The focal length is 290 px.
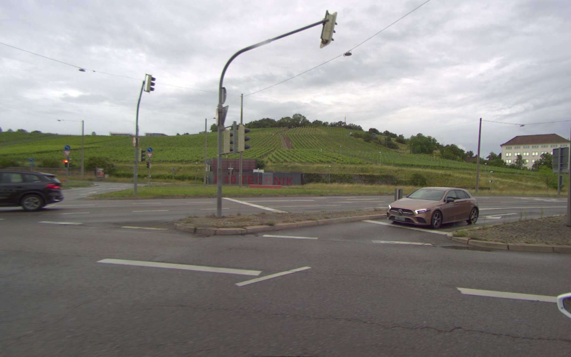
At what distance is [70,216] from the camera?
1023cm

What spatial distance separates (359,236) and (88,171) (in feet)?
240

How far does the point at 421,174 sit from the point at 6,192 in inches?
2559

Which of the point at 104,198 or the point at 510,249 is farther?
the point at 104,198

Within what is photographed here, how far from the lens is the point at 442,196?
1088cm

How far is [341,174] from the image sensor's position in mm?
64568

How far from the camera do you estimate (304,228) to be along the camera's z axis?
919cm

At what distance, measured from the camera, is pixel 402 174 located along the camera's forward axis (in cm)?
6567

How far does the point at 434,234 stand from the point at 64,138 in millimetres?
39776

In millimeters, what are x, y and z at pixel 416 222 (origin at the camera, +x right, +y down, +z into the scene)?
(4543, 1411, 10341)

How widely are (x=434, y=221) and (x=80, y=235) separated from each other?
35.6 ft

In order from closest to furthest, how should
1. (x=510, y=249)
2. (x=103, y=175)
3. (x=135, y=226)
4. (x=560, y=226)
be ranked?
(x=510, y=249), (x=135, y=226), (x=560, y=226), (x=103, y=175)

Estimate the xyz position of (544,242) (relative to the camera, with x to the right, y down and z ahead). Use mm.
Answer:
(6542, 1519, 7474)

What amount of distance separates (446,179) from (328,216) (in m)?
62.7

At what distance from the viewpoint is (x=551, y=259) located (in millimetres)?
6202

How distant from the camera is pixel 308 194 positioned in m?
24.7

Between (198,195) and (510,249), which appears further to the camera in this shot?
(198,195)

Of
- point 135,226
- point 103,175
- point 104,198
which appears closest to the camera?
point 135,226

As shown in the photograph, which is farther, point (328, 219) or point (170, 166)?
point (170, 166)

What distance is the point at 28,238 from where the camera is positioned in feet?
21.8

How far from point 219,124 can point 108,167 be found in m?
67.4

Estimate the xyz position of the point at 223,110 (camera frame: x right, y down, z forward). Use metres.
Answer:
(-2.30, -2.42, 10.47)

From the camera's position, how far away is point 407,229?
31.6ft
